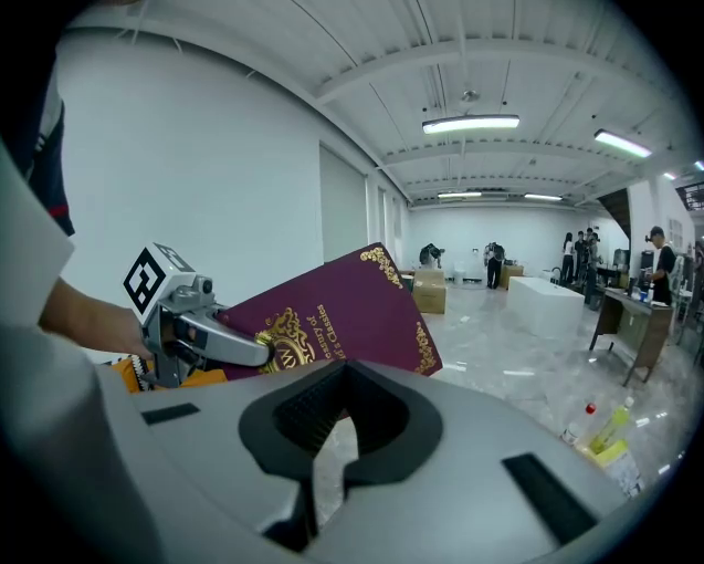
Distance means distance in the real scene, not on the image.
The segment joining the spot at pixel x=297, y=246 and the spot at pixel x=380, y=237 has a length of 2.36m.
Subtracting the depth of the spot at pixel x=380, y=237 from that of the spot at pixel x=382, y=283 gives -3.30m.
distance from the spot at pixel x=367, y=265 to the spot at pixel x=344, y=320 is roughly 0.06m
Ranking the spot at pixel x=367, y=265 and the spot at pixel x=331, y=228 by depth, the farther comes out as the spot at pixel x=331, y=228.
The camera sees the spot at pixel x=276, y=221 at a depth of 1.26m.
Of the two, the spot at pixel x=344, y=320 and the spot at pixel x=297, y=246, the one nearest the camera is the spot at pixel x=344, y=320.
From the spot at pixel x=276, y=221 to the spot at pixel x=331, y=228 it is 0.94m.
